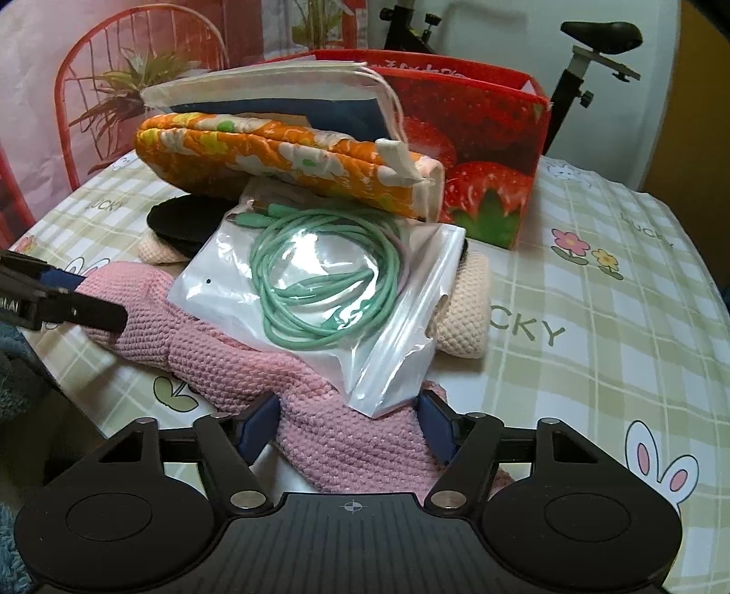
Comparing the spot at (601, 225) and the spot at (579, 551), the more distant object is the spot at (601, 225).
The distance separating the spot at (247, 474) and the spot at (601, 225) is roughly 398 millimetres.
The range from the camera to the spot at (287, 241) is 183 millimetres.
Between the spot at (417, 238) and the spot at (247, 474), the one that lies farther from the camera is the spot at (417, 238).
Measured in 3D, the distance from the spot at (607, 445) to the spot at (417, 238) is 161 millimetres.
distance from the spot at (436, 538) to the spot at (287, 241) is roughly 165 millimetres
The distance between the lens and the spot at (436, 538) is 46 millimetres.
